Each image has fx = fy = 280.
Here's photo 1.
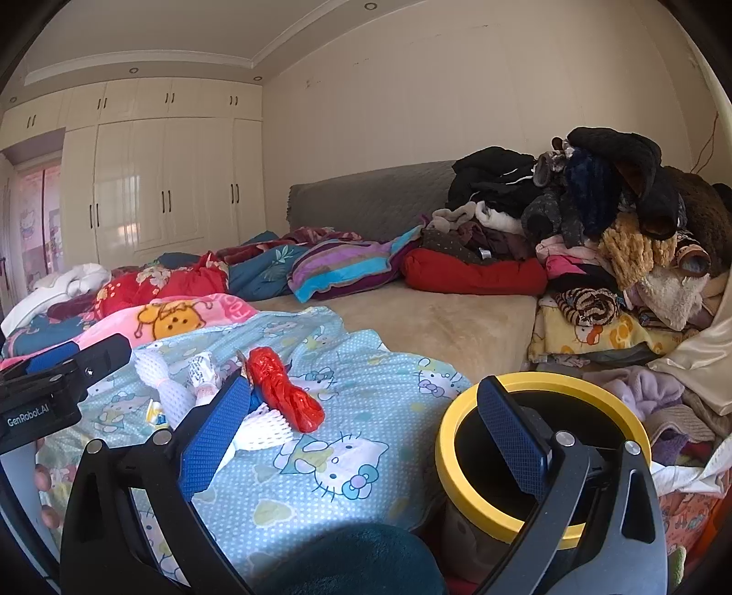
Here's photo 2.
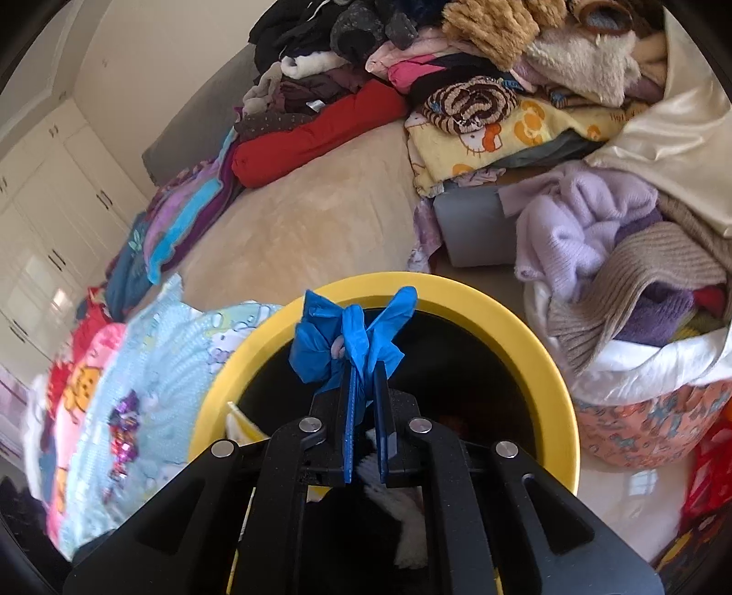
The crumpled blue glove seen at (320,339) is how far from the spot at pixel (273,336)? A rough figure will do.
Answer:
Around 118 millimetres.
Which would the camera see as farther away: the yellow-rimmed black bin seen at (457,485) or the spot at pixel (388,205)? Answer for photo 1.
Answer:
The spot at pixel (388,205) is deeper.
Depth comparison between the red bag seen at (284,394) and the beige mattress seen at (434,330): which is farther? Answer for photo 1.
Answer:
The beige mattress.
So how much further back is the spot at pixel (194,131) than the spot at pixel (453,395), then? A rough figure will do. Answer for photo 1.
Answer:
1770 millimetres farther.
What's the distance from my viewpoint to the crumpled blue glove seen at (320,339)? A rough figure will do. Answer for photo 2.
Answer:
Maybe 131 millimetres.
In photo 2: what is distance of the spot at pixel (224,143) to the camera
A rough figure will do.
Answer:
It's roughly 752 millimetres from the lens.
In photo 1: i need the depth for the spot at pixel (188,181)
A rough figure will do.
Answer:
That's 2291 millimetres.
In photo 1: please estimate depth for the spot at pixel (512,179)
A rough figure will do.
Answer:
The depth is 924 millimetres.
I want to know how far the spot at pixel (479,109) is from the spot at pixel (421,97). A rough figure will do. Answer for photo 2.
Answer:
The distance is about 161 millimetres.
